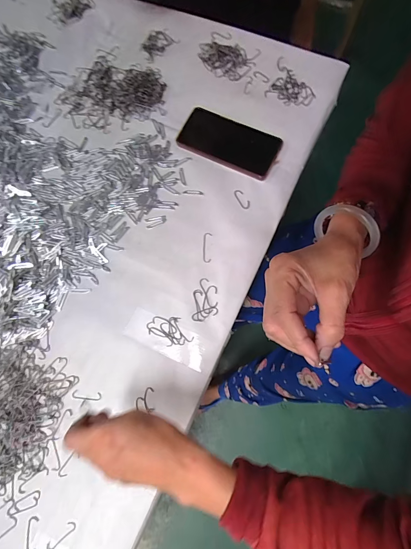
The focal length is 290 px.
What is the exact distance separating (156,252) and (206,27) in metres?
0.430

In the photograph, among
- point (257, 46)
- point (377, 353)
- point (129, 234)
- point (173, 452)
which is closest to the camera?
point (173, 452)

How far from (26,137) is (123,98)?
0.181 metres

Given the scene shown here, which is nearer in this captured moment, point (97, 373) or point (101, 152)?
point (97, 373)

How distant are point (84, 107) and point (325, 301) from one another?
52.7cm

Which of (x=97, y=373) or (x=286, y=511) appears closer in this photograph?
(x=286, y=511)

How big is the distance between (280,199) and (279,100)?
0.183 meters

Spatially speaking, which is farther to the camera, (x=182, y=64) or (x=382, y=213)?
(x=182, y=64)

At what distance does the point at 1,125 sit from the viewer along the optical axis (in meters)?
0.501

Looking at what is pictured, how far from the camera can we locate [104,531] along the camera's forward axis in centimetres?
38.2

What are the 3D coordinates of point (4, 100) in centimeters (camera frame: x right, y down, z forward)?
(-35.9, -31.0, 51.8)

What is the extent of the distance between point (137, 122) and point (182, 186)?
14.6 centimetres

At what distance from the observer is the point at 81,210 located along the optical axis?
18.68 inches

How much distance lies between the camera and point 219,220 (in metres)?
0.456

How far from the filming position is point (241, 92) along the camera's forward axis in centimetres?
49.7

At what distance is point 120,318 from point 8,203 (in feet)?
0.895

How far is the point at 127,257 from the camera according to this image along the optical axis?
0.457 m

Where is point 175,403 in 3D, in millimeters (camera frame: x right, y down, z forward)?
(-41, 177, 402)

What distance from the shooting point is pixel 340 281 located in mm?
220

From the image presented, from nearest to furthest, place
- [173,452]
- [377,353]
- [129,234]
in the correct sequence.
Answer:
[173,452], [377,353], [129,234]

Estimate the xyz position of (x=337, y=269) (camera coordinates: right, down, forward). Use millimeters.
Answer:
(106, -4, 228)

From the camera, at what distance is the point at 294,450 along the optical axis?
3.595 feet

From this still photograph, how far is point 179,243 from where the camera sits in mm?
457
